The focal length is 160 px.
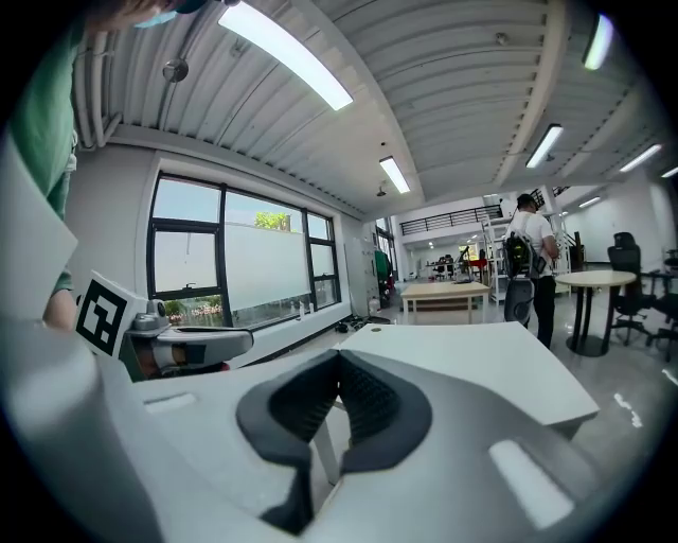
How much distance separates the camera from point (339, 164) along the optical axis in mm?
2291

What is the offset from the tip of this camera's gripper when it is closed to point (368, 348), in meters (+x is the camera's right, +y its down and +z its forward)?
(0.111, 0.260, 0.499)

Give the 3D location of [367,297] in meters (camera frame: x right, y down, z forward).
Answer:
(0.535, 0.575, 3.421)

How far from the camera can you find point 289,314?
2.681m

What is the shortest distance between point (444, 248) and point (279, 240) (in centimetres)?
464.5

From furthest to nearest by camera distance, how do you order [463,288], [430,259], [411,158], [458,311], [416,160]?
1. [430,259]
2. [458,311]
3. [416,160]
4. [411,158]
5. [463,288]

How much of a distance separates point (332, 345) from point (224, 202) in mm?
2601

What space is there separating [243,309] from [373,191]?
3352 millimetres

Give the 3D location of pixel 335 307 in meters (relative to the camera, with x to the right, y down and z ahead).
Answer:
(-0.154, 0.766, 3.345)

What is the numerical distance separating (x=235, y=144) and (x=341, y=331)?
3.280 metres

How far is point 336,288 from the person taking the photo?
3818 millimetres

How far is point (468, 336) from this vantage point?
1.704ft

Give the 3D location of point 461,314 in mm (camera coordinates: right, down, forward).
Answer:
(2322, 847, 2643)

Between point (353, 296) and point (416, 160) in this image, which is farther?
point (353, 296)

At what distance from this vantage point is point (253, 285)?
217.9 centimetres

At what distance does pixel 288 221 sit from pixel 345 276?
1.745m

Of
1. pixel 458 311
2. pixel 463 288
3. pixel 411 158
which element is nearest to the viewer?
pixel 463 288

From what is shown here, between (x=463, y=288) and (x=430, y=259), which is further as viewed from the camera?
(x=430, y=259)

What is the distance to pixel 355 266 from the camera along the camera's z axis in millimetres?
3492

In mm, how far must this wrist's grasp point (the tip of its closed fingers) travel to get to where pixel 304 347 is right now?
2555

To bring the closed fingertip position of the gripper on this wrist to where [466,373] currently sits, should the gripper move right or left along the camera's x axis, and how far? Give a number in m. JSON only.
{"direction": "right", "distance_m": 0.347}

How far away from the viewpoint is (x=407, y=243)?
4854mm

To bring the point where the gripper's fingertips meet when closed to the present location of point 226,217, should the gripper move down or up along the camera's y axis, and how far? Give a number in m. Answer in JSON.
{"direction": "up", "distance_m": 0.800}

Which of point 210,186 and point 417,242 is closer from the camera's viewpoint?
point 210,186

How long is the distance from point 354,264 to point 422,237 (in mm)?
2622

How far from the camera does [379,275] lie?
14.545 feet

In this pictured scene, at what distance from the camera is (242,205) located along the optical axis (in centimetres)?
211.1
